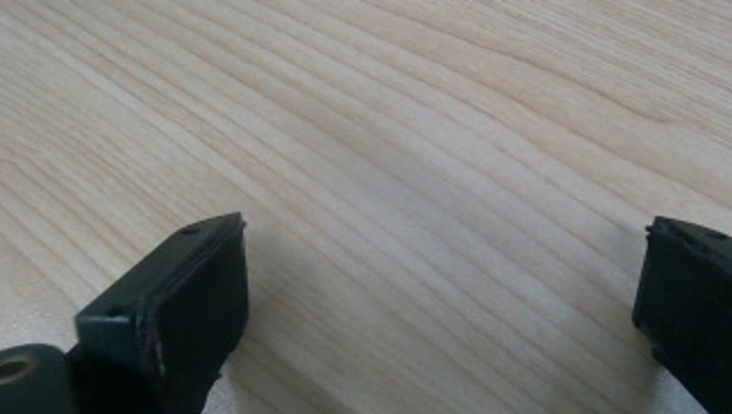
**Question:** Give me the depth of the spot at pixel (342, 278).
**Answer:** Approximately 118 mm.

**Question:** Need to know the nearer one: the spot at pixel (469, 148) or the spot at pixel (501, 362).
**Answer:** The spot at pixel (501, 362) is closer.

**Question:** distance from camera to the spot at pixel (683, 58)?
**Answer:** 136 mm.

